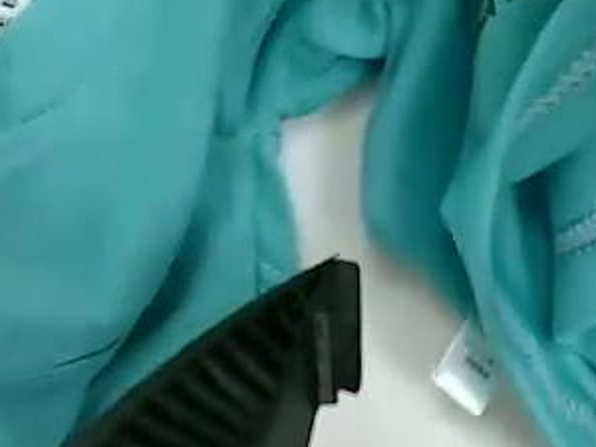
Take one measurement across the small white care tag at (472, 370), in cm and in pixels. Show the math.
Actual span ≈ 1.4 cm
Endpoints: (445, 354), (498, 385)
Span in the image = √((498 − 445)² + (385 − 354)²) = 61 px
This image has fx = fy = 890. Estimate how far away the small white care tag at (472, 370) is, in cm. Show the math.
Distance from the camera = focal length × actual span ÷ span in the image = 890 × 1.4 ÷ 61 = 20.4 cm
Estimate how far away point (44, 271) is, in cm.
19.9
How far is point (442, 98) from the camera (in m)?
0.188
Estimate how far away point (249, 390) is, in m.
0.103
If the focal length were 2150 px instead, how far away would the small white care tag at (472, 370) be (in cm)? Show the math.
Distance from the camera = focal length × actual span ÷ span in the image = 2150 × 1.4 ÷ 61 = 49.3 cm
